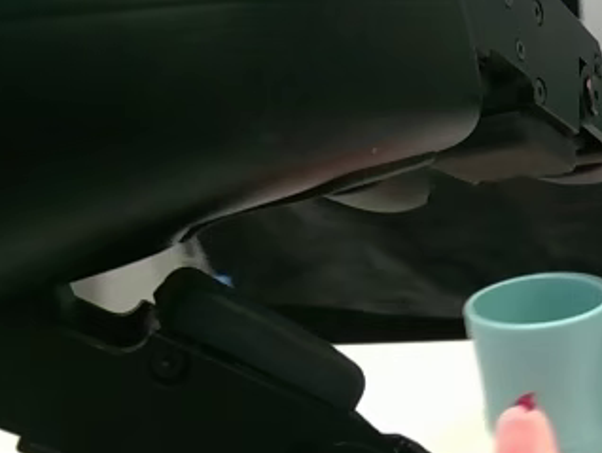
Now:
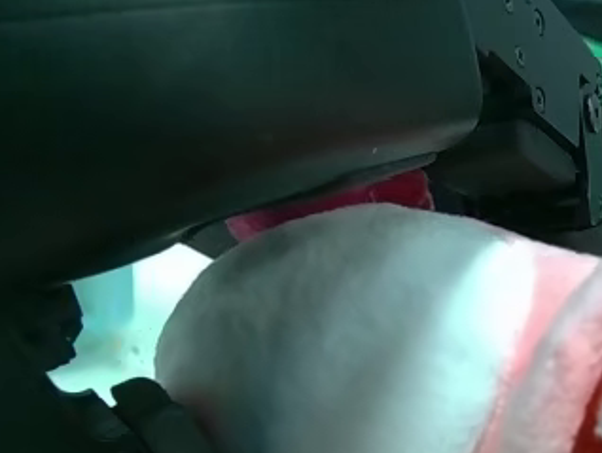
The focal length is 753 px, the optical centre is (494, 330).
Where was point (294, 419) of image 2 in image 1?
out of view
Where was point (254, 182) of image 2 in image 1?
on the gripper
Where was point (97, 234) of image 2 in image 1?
on the gripper
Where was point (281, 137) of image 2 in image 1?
on the gripper
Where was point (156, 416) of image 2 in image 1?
on the gripper
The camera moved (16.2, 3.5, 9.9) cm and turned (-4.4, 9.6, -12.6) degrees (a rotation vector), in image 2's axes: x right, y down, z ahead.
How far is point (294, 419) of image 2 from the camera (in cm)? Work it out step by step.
In image 1: out of view, so can't triangulate
Depth by eye ≈ 8.7 cm
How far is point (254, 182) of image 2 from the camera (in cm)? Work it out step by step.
In image 1: it moves with the camera, so can't triangulate
Depth by eye ≈ 7.1 cm
